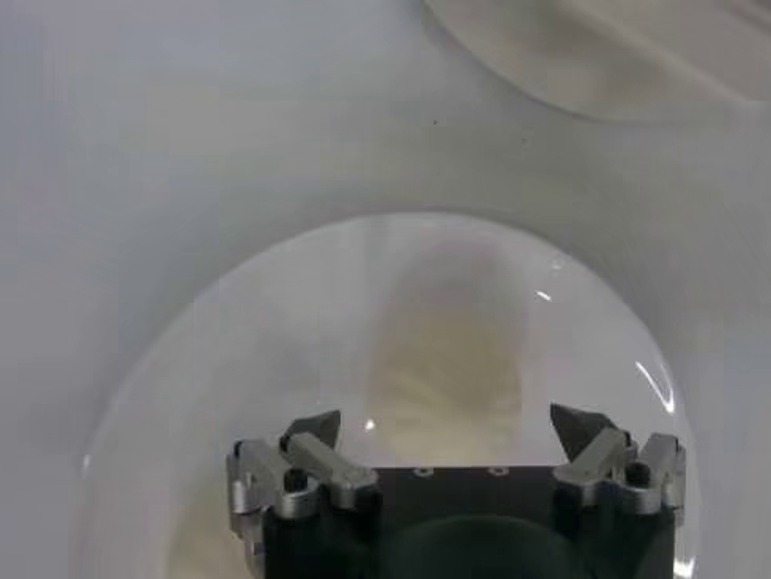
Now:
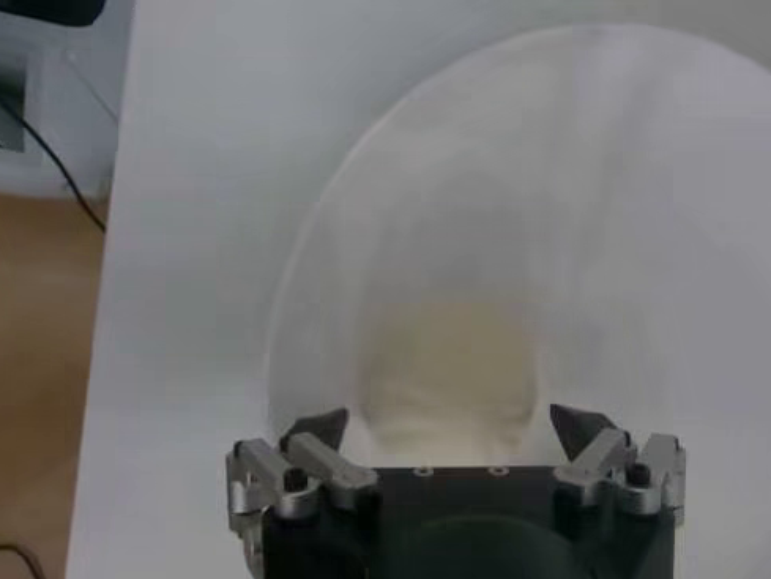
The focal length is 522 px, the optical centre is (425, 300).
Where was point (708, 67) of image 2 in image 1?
[489, 239]
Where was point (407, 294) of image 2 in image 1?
hidden
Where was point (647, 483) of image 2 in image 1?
on the gripper
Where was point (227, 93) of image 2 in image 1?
[44, 283]
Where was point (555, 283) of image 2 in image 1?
[371, 431]
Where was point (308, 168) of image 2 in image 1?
[127, 345]
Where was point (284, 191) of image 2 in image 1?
[104, 369]
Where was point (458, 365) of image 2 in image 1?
hidden
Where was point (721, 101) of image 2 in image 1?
[506, 265]
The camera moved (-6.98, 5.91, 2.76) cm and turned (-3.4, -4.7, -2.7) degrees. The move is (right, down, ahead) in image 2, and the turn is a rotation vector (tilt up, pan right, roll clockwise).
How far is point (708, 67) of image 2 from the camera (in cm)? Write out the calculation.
In image 1: (489, 239)
Lens distortion: small
Corrected for the turn = (489, 239) rotated by (3.4, 4.7, 2.7) degrees = (537, 210)
Disparity in x = 537 - 708 = -171 px
Pixels from centre = 537 - 425 = 112 px
Depth = (focal length * move right - pixels from centre * move ahead) / disparity = (522 * (-6.98) - 112 * 2.76) / (-171) = (-3643.56 - 309.12) / (-171) = -3952.68 / (-171) = 23.1 cm
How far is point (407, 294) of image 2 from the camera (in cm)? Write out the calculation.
In image 1: hidden, so can't triangulate
Depth by eye: about 23.5 cm
